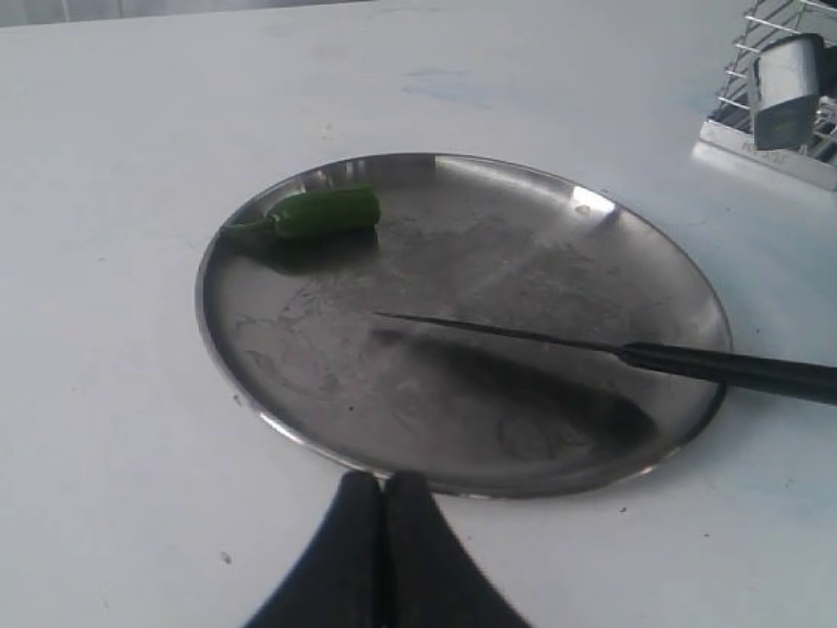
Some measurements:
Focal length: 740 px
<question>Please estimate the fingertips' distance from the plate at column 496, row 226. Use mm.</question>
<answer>About 331 millimetres</answer>
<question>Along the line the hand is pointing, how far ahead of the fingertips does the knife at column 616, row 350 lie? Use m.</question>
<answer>About 0.213 metres</answer>
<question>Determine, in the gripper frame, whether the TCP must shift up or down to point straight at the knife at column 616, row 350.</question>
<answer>Down</answer>
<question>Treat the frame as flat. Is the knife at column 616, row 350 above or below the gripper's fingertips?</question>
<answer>Above</answer>
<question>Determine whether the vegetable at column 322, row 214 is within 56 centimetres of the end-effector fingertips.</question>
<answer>Yes</answer>
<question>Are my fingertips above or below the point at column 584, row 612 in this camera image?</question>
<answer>Above</answer>
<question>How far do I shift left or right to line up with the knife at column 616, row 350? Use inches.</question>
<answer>Right: 4.3 inches</answer>
